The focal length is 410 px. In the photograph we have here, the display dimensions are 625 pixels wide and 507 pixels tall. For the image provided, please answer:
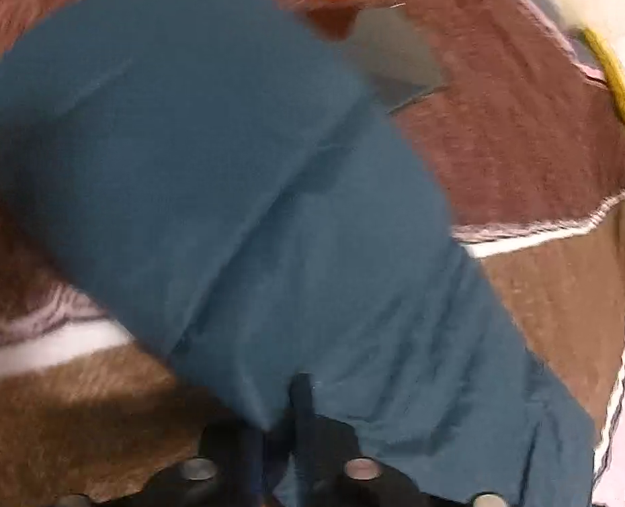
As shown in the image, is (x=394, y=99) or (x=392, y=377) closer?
(x=392, y=377)

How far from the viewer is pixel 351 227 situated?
0.450ft

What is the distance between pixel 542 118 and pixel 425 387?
382mm

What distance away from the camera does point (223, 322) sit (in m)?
0.107

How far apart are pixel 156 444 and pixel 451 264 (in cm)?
14.5

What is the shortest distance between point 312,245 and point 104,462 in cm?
8.7

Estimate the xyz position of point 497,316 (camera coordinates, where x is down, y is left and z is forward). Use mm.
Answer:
(31, -98, 203)

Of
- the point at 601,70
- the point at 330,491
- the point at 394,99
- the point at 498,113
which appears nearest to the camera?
the point at 330,491

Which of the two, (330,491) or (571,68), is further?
(571,68)

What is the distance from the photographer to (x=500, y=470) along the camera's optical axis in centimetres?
18.1

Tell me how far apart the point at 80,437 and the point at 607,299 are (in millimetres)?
709

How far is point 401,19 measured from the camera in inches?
8.63

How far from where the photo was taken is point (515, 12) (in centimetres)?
38.8

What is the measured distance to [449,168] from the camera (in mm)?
212

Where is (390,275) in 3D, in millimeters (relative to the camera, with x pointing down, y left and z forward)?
(8, -29, 150)

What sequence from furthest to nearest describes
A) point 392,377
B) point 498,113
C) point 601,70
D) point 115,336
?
point 601,70 > point 498,113 > point 392,377 > point 115,336

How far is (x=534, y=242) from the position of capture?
289 millimetres

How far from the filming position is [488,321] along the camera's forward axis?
197mm

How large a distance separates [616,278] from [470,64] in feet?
2.347

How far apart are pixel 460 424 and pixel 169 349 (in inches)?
5.22

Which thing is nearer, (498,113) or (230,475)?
(230,475)

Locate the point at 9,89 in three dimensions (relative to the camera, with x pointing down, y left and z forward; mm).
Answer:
(-46, 78, 83)

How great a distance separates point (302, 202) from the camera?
0.414ft
